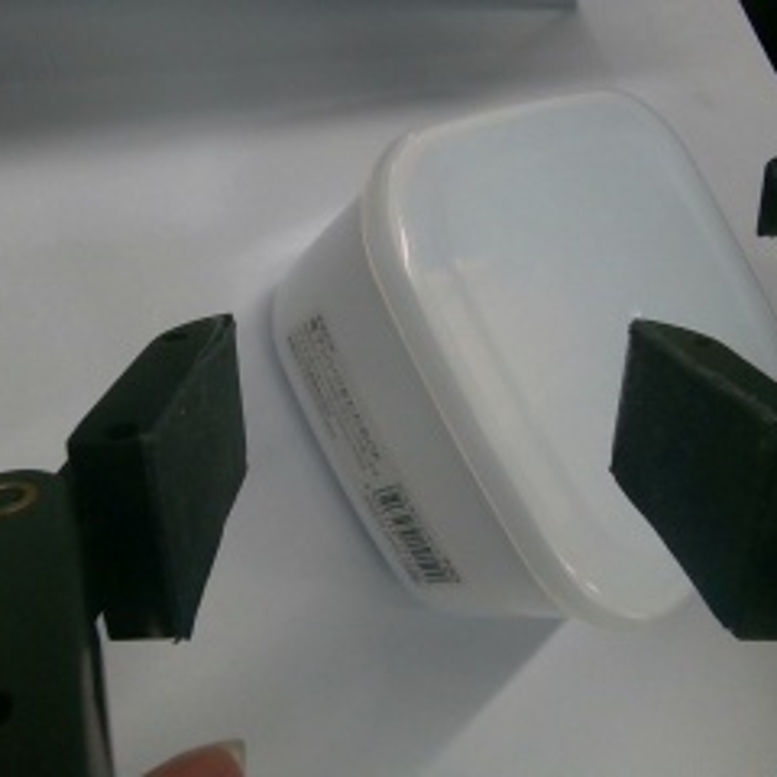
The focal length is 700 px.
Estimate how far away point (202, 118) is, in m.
0.191
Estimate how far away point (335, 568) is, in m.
0.173
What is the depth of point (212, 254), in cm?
18.0
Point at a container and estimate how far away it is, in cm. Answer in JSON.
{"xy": [529, 231], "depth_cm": 15.1}
